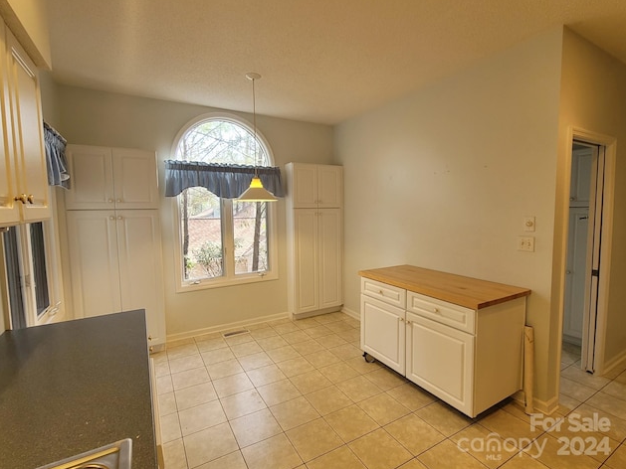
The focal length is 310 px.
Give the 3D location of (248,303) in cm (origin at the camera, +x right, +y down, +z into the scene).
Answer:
(-85, 91, 407)

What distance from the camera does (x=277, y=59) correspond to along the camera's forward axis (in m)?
2.49

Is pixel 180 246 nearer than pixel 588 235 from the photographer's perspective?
No

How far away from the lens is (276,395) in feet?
8.35

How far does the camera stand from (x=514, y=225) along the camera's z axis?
238 centimetres

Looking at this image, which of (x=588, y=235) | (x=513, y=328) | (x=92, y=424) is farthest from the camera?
(x=588, y=235)

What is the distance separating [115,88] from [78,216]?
1.32 metres

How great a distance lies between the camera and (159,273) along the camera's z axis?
3221 millimetres

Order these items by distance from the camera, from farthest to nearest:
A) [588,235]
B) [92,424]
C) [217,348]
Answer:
1. [217,348]
2. [588,235]
3. [92,424]

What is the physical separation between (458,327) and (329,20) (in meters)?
2.24

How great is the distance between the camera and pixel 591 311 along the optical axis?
2.69 m

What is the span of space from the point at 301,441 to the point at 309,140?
140 inches

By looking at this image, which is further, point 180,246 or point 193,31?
point 180,246

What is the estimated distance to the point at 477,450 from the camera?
1929mm

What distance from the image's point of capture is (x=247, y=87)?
3.07 m

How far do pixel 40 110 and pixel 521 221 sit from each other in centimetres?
303

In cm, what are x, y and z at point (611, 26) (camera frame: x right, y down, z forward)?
(198, -138, 203)

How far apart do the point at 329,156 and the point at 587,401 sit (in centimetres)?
377

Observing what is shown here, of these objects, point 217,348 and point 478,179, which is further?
point 217,348

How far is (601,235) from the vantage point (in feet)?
8.45

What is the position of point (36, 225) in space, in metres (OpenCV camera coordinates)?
(-2.13, -0.07, 2.39)

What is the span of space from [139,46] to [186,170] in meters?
1.36

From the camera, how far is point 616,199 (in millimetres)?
2589
